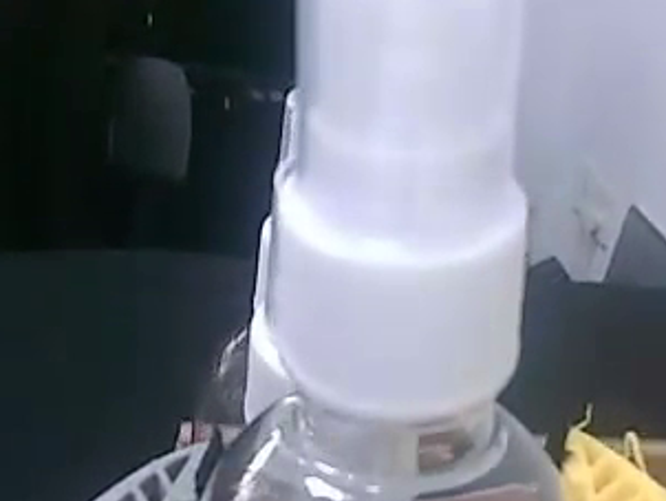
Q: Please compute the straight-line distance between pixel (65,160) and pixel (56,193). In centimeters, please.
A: around 2.1 centimeters
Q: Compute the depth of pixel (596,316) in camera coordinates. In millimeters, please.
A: around 438 millimeters
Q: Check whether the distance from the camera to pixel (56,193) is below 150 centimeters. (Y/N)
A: Y
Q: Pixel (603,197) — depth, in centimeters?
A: around 138.3 centimeters
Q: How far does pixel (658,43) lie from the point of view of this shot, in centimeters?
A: around 123.2 centimeters
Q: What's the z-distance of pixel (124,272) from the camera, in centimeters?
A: around 40.7 centimeters
